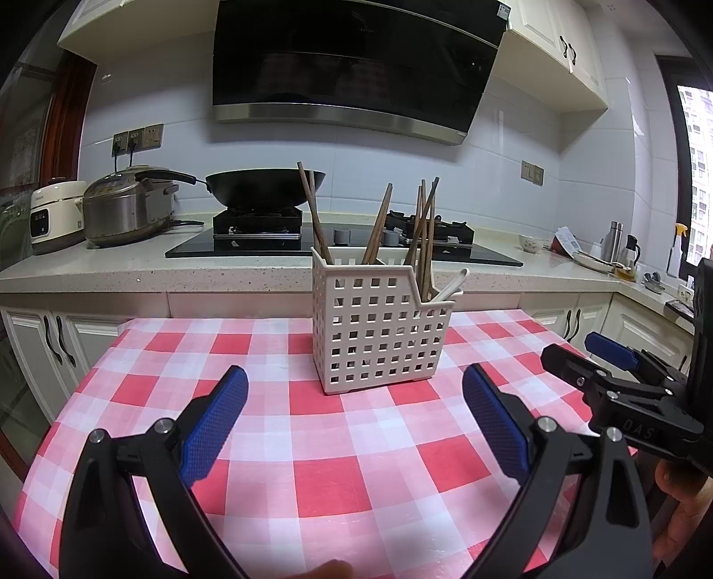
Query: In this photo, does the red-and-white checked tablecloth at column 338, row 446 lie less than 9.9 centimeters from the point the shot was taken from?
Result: no
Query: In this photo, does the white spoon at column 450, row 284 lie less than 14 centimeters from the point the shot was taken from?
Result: no
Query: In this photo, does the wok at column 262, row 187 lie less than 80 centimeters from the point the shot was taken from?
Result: yes
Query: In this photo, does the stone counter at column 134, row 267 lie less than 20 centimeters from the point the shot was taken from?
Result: no
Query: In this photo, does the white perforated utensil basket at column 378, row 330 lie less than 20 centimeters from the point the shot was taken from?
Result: no
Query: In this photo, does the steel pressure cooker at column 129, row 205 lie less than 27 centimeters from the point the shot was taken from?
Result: no
